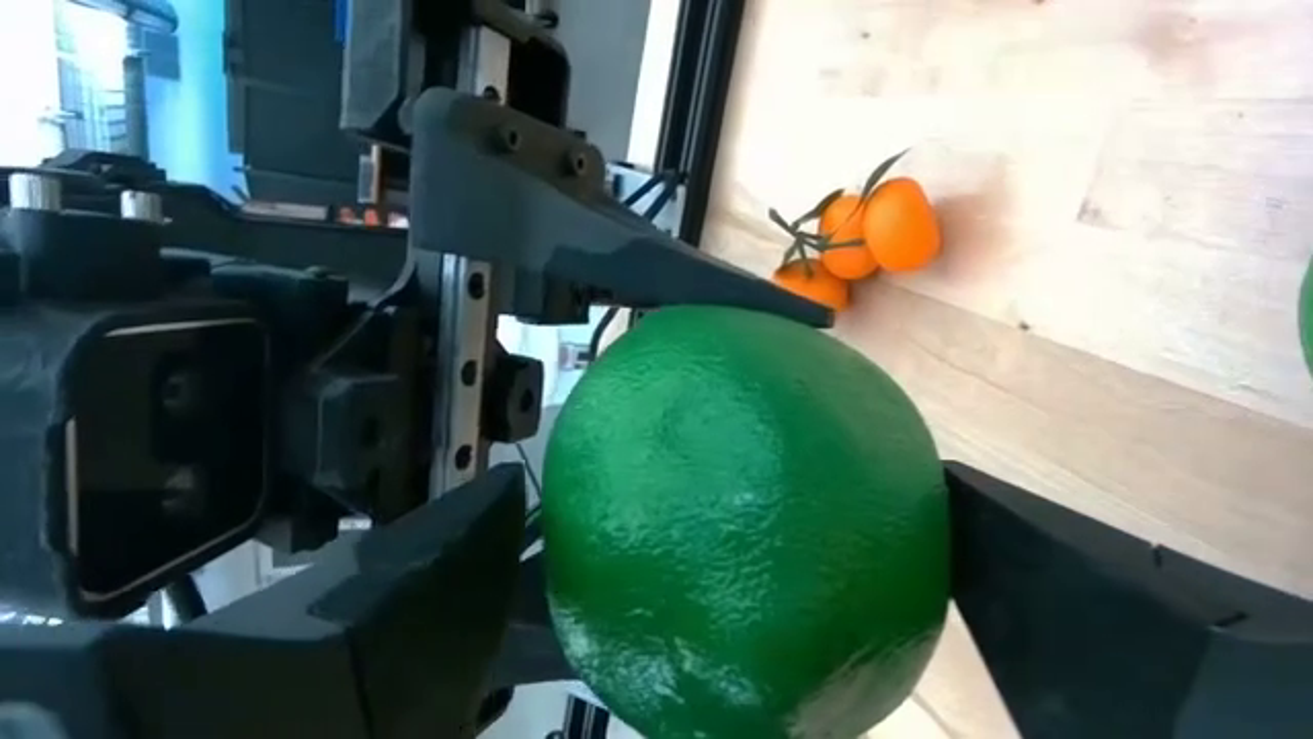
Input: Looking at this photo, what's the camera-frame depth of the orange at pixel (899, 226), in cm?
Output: The depth is 30.3 centimetres.
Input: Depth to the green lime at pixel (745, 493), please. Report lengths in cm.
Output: The green lime at pixel (745, 493) sits about 8.0 centimetres away.
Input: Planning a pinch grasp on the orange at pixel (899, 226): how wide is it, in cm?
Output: My estimate is 3.2 centimetres.
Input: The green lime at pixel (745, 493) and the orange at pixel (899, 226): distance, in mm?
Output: approx 257 millimetres
